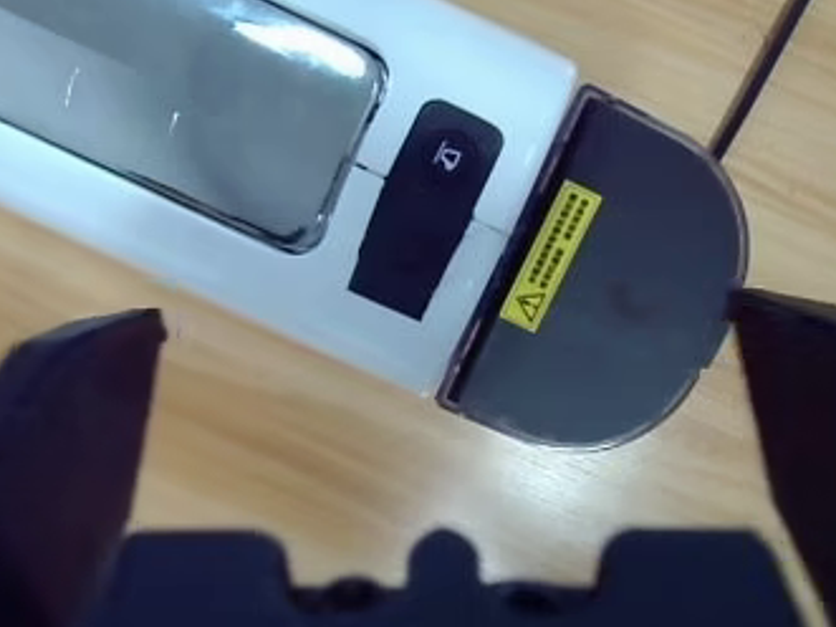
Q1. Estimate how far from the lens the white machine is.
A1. 171 mm

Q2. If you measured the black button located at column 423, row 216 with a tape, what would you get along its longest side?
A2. 48 mm

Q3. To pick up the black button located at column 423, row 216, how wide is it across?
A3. 21 mm

